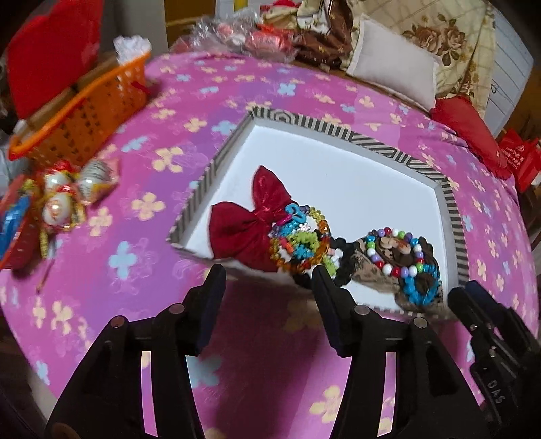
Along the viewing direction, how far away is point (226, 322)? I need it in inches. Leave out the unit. 6.4
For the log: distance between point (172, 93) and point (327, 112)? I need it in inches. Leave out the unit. 12.9
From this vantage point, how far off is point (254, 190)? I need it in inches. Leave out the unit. 8.3
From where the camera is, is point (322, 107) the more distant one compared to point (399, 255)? yes
